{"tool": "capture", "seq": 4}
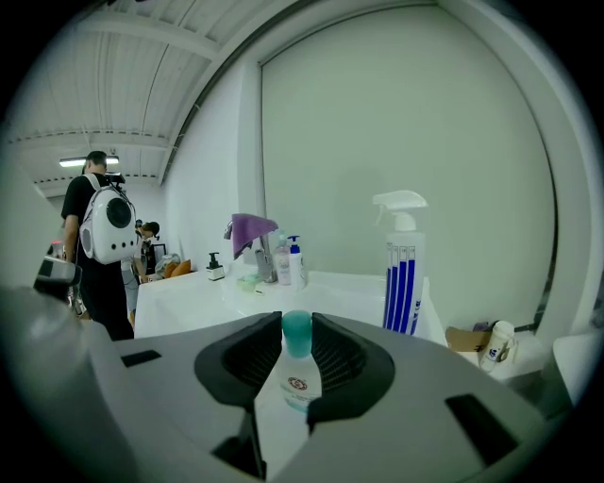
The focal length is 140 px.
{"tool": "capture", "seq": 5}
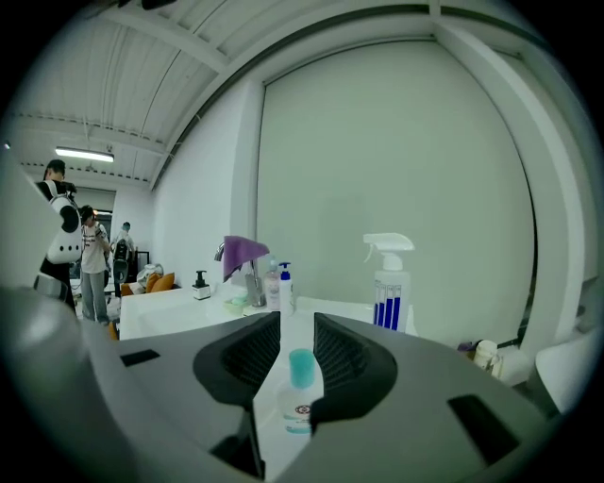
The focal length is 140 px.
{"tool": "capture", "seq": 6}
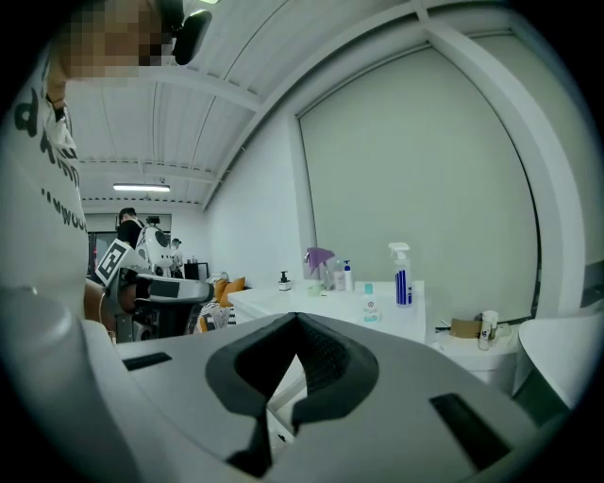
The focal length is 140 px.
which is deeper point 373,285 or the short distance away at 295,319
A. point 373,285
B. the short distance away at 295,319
A
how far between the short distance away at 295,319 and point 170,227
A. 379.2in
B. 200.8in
B
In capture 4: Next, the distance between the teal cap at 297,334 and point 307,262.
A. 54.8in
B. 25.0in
B
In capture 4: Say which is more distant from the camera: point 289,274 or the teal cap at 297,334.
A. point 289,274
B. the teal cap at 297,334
A
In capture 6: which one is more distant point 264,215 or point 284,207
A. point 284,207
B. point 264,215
B
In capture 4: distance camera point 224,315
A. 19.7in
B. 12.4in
A
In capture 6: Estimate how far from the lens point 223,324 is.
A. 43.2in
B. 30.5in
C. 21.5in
A
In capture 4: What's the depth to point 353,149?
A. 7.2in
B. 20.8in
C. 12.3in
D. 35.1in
B
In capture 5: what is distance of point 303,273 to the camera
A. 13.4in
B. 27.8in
B
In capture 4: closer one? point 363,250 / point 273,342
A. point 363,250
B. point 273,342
B
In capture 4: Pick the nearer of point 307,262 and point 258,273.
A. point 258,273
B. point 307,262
A
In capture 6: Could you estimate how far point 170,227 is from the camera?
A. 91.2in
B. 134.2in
B
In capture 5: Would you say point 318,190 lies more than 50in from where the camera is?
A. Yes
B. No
B
